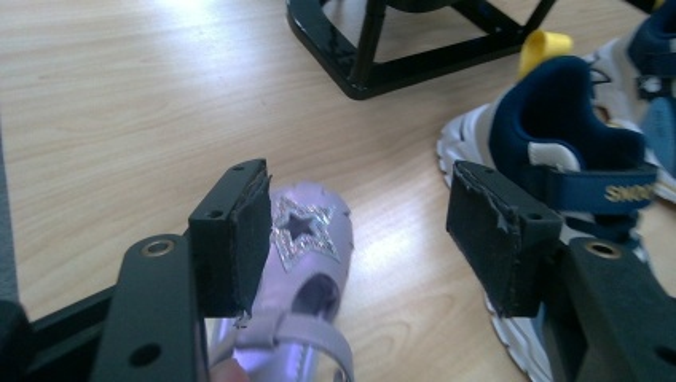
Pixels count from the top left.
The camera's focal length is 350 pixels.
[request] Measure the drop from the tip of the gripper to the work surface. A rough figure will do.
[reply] 12 cm.
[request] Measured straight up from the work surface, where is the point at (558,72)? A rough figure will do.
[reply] 10 cm.
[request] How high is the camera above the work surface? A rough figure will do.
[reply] 21 cm.
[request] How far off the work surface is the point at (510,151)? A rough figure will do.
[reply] 7 cm.
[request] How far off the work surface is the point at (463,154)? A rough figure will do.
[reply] 3 cm.
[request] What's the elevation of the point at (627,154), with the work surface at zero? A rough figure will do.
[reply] 9 cm.
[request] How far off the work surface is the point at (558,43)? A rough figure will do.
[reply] 11 cm.
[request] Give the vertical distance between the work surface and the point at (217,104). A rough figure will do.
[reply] 0 cm.
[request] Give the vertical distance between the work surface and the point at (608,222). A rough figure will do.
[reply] 7 cm.
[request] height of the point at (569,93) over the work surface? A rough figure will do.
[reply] 9 cm.
